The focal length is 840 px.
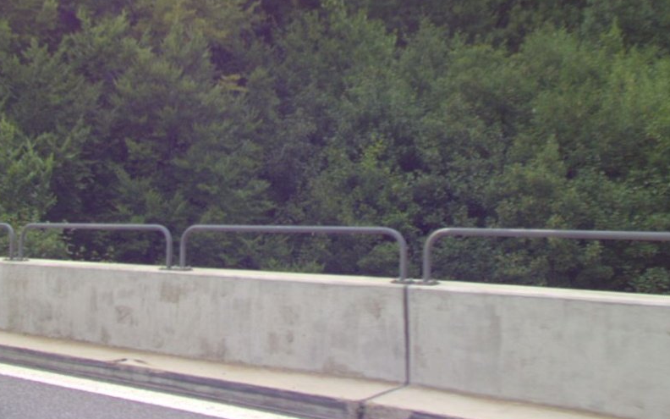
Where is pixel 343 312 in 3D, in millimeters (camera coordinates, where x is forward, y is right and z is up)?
(6484, 49, -753)

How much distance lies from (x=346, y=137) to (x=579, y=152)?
9150mm

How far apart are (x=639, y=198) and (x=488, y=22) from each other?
105 feet

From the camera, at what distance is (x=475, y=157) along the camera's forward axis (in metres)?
33.8

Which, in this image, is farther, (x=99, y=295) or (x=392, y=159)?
(x=392, y=159)

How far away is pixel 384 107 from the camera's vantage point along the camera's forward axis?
36.1 meters

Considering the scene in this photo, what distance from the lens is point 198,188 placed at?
94.3ft

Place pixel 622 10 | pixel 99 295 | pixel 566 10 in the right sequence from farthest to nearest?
pixel 566 10
pixel 622 10
pixel 99 295

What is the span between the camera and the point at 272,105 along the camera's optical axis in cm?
3839

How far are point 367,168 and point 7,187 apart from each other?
56.9ft

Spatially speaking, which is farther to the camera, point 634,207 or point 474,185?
point 474,185

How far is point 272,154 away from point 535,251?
12.7 meters

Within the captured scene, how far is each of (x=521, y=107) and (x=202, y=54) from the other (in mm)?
13433

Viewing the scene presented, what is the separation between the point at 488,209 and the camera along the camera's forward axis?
3124 centimetres

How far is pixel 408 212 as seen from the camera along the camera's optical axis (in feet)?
109

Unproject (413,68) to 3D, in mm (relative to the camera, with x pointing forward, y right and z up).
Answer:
(40951, 3546, 6445)

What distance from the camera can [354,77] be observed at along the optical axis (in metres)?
42.7

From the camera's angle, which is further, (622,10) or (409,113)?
(622,10)

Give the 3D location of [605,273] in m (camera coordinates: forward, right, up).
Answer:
(27.84, 8.15, -1.91)

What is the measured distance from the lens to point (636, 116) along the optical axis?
3368cm

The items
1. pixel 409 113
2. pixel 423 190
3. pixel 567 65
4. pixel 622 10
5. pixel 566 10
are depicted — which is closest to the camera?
pixel 423 190

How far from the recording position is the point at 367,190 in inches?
1259

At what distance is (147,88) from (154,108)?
136cm
